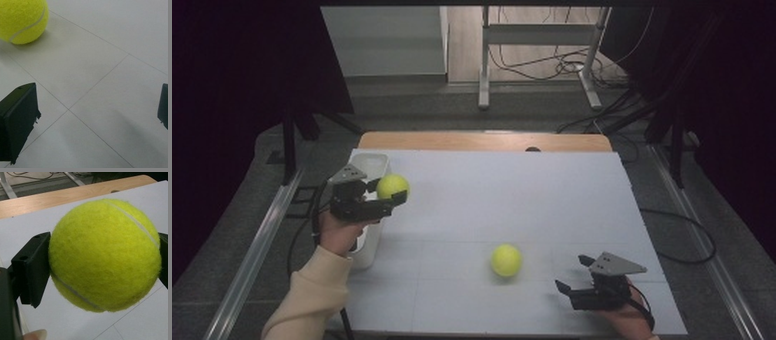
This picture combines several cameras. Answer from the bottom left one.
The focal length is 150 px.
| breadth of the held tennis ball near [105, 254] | 7 centimeters. |
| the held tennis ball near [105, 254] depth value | 8 centimeters. |
